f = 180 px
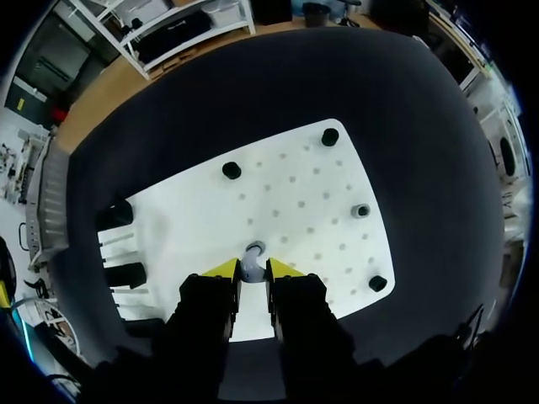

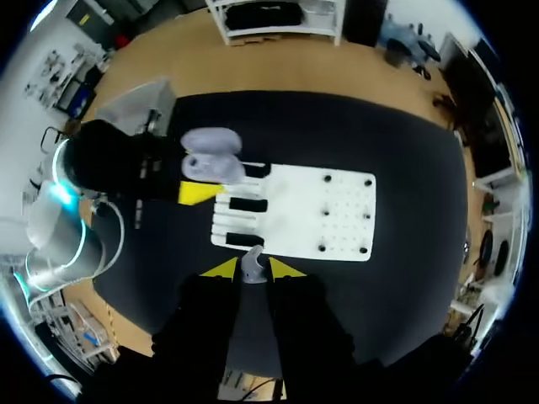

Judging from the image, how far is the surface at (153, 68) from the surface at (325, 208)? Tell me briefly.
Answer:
2526mm or so.
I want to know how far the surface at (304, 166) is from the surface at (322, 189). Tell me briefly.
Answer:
roughly 53mm
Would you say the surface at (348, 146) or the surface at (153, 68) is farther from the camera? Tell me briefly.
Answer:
The surface at (153, 68) sits farther back.
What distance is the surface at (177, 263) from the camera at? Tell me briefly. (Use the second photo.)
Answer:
Roughly 328mm from the viewpoint.
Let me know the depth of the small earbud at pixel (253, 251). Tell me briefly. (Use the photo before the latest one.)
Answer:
121mm.
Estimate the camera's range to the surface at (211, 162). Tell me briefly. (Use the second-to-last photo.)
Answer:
Roughly 143mm.
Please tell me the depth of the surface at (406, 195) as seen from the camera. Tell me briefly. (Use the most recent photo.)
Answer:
The camera is 272mm from the surface at (406, 195).
